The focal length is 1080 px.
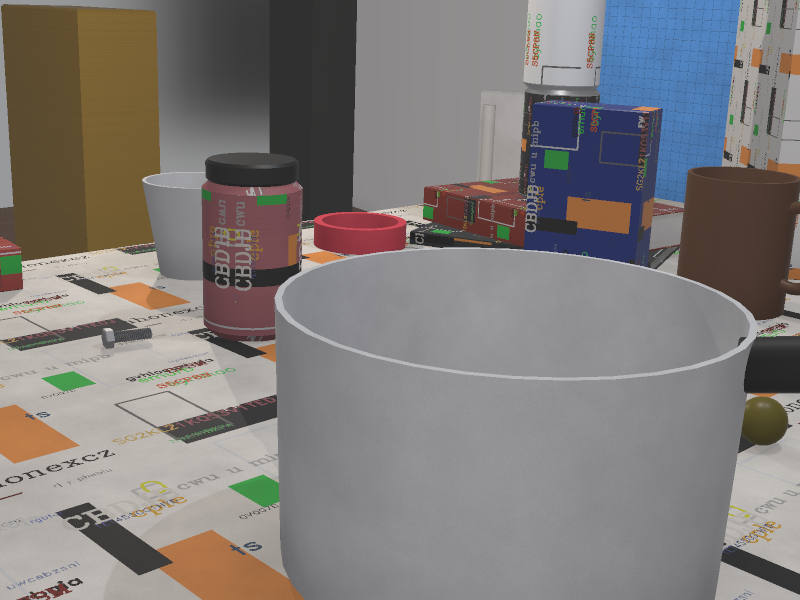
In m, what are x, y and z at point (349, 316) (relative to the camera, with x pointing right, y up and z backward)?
(-0.025, -0.008, -0.527)

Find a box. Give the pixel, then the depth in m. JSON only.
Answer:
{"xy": [592, 179], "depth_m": 0.802}

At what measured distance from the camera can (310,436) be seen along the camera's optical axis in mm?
413

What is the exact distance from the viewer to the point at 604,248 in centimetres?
81.0

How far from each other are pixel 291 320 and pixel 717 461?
0.560 ft

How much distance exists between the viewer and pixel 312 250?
1043 mm

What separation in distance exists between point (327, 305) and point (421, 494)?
151 mm

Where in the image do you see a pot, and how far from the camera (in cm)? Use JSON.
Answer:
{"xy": [507, 447], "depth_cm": 36.9}

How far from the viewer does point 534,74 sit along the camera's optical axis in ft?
3.411

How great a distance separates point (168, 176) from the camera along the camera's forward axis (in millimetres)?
954

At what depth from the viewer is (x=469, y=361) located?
565 millimetres

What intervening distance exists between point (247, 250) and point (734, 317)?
1.222 feet

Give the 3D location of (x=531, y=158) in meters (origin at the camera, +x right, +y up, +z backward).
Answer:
(0.100, 0.107, -0.820)

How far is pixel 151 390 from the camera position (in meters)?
0.663

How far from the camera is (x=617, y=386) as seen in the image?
0.366 m

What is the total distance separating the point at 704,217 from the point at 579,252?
11.4 centimetres

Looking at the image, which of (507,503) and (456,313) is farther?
(456,313)

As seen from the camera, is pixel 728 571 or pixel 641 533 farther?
pixel 728 571

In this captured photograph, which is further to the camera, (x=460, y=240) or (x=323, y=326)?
(x=460, y=240)
